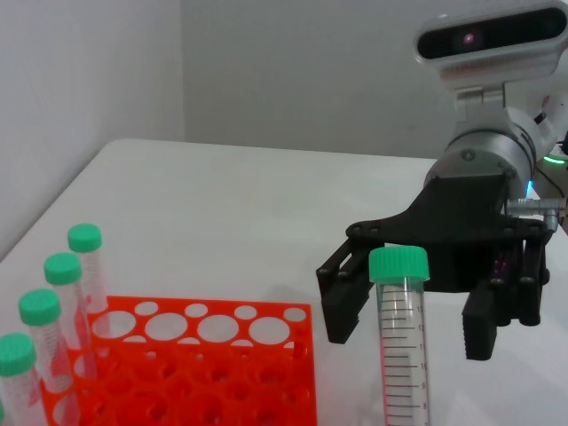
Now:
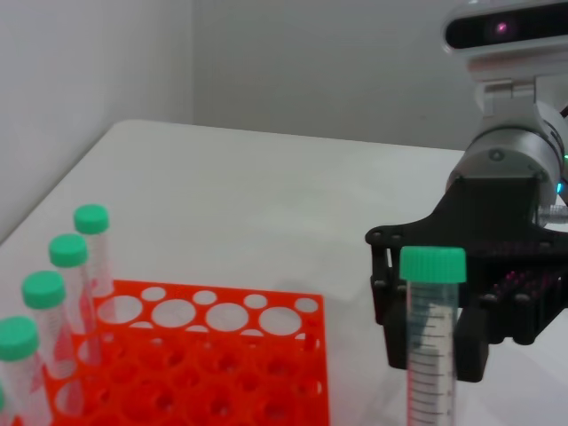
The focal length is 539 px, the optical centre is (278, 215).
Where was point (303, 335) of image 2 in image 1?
[291, 344]
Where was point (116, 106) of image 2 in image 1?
[108, 126]
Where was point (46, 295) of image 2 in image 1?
[42, 312]
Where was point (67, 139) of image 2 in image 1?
[60, 160]
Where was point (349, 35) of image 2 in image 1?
[335, 49]
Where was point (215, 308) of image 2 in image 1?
[206, 320]
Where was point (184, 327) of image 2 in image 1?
[176, 339]
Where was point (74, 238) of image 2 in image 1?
[68, 256]
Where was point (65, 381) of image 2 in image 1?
[62, 395]
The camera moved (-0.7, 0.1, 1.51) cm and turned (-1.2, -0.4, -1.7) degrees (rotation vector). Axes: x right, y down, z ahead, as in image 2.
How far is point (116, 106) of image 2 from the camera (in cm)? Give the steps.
Match in image 1: (108, 126)
Lens distortion: small
With the camera's turn undone = (108, 126) rotated by (1.2, 0.4, 1.7) degrees = (114, 110)
Shift in y = 110 − 106 = 4 px, too small to triangulate
Depth ≈ 77.6 cm
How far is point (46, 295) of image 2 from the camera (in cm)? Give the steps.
Match in image 1: (42, 312)
Lens distortion: small
With the camera's turn undone = (42, 312) rotated by (1.2, 0.4, 1.7) degrees = (45, 293)
Shift in y = 293 − 295 = -2 px, too small to triangulate
Depth ≈ 27.7 cm
